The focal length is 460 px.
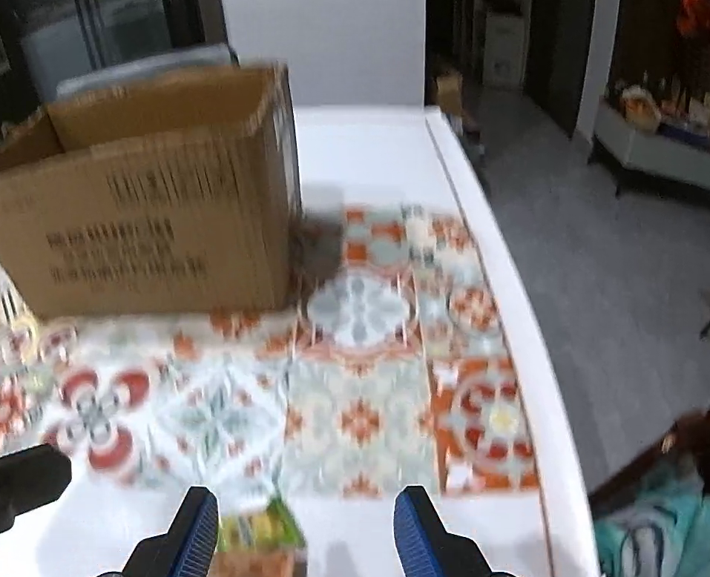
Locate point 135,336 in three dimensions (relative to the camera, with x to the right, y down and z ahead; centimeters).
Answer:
(-16.9, 3.3, 32.3)

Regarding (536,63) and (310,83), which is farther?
(536,63)

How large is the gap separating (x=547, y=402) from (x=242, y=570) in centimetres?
21.4

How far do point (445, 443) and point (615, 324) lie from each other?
1.36 m

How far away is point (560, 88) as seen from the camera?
2.62 m

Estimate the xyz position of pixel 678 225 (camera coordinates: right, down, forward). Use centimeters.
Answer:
(162.0, -39.6, 187.1)

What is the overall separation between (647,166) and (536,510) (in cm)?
223.6

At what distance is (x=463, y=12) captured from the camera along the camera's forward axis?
121.47 inches

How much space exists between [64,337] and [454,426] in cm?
31.2

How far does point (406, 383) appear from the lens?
0.954 ft

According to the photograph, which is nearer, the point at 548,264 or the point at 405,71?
the point at 405,71

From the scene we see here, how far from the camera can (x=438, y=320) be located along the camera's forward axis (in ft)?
1.09

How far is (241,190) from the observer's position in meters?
0.26

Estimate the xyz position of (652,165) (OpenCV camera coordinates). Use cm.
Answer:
(144.9, -66.9, 184.3)

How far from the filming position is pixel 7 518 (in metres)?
0.08

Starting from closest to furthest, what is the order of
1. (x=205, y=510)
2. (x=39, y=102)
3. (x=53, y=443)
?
(x=205, y=510) < (x=53, y=443) < (x=39, y=102)

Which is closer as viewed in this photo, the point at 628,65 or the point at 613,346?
the point at 613,346

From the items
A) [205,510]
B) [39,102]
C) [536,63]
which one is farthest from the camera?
[536,63]

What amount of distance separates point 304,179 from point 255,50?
3.372ft

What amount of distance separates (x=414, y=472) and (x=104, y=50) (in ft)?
5.52

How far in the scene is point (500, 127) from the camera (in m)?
2.54

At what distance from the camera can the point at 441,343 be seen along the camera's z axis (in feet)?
1.04

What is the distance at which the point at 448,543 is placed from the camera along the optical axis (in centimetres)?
8.7
